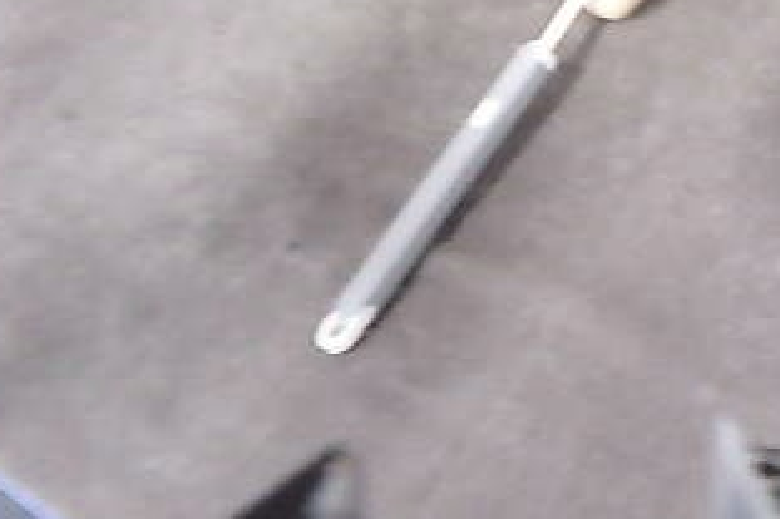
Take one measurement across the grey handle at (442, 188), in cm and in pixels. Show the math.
Real span ≈ 16.5 cm
Edge pixels: (326, 351), (545, 45)
Span in pixels = √((545 - 326)² + (351 - 45)²) = 376 px
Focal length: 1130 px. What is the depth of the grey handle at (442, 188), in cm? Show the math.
Distance from the camera = focal length × real span / span in pixels = 1130 × 16.5 / 376 = 49.6 cm
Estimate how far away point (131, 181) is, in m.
0.576
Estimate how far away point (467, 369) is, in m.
0.442
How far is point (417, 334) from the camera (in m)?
0.460
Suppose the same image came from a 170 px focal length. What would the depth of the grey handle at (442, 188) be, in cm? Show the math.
Distance from the camera = focal length × real span / span in pixels = 170 × 16.5 / 376 = 7.5 cm
